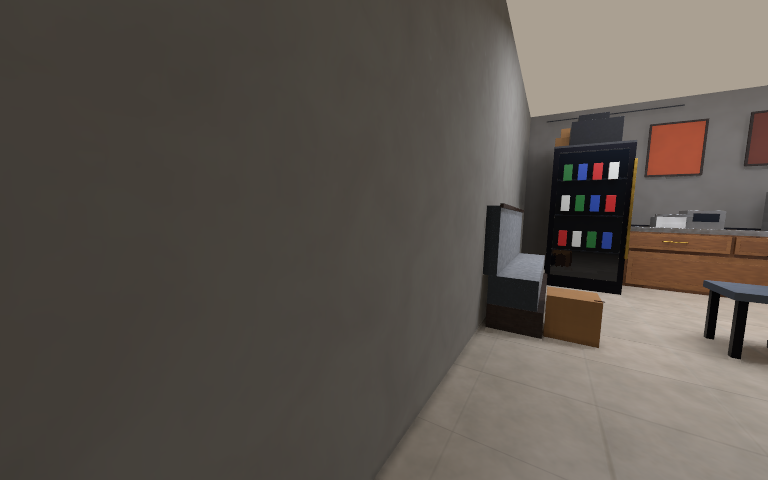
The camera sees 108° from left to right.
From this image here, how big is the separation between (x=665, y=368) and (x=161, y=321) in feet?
9.235

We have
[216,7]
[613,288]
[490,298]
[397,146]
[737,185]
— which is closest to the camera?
[216,7]

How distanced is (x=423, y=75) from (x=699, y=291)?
208.19 inches

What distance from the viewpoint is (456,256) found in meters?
1.795

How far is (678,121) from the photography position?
4.506 metres

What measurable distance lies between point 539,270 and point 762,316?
265.5 cm

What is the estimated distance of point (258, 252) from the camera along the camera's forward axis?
573mm

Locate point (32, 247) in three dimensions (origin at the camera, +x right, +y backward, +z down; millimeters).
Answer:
(-402, -323, 9)

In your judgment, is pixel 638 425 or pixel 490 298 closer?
pixel 638 425

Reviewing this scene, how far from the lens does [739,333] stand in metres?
2.079

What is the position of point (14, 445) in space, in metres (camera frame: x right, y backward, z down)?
(-0.421, -0.321, 0.234)

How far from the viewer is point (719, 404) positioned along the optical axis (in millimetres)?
1558

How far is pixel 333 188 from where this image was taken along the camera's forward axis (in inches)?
29.68

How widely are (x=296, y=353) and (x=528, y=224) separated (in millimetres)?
5972

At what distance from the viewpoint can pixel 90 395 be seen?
0.373 metres

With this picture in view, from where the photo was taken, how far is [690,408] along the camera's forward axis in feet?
4.977

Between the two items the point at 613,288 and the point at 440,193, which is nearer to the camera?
the point at 440,193

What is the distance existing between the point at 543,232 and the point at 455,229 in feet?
15.507

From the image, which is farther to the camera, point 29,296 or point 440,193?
point 440,193

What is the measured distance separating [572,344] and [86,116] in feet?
9.366

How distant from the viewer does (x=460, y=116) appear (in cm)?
166.5

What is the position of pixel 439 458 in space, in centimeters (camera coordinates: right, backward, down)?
(22.8, -115.9, 89.7)

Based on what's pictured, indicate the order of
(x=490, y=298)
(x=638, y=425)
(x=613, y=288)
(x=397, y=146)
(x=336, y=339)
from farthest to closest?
(x=613, y=288) → (x=490, y=298) → (x=638, y=425) → (x=397, y=146) → (x=336, y=339)
